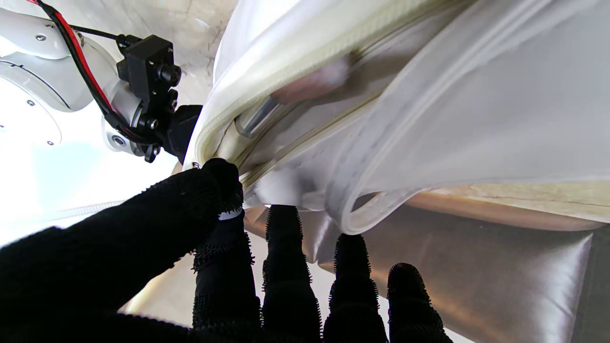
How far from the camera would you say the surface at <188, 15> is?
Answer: 29.5 centimetres
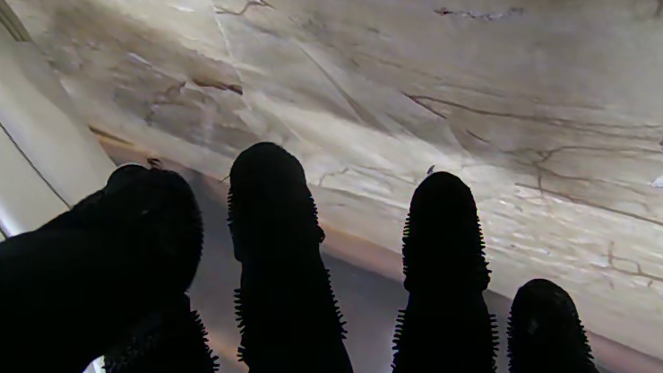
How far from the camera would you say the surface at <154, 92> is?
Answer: 30.4 centimetres
